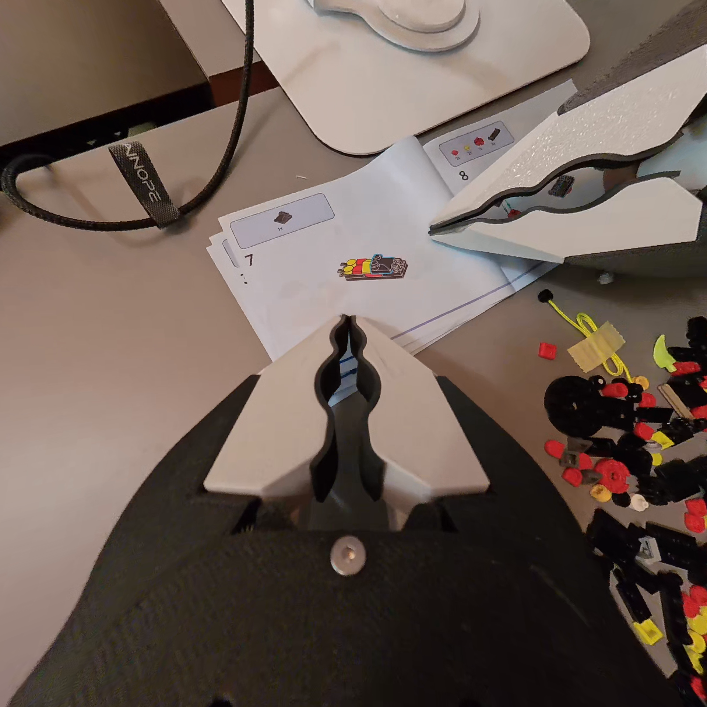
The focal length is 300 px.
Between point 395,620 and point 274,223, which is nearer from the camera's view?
point 395,620

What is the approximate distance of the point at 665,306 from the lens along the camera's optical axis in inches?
7.04

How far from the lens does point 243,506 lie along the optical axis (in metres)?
0.061

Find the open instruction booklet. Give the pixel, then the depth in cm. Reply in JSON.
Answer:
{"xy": [383, 214], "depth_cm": 16.9}

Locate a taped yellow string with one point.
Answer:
(596,344)

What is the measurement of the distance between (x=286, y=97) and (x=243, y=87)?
0.101 feet

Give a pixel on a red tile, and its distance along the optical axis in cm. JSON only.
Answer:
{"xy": [547, 351], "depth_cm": 16.1}

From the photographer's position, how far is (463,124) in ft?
0.621

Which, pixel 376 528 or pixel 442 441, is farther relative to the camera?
pixel 376 528

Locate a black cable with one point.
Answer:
(237, 126)

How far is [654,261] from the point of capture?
0.119 meters

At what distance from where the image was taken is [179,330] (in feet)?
0.467

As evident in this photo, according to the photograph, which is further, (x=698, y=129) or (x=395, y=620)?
(x=698, y=129)

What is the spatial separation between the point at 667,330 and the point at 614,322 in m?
0.034

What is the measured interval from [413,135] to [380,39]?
0.248 ft

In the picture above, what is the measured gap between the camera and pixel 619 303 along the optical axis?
17.5cm

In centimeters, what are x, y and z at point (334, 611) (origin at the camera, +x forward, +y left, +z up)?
(4.4, 0.3, -3.8)

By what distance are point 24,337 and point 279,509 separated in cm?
15.7

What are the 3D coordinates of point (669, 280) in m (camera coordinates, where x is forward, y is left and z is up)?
(0.183, -0.195, 0.045)

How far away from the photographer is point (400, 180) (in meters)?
0.174

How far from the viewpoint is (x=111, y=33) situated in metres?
0.170
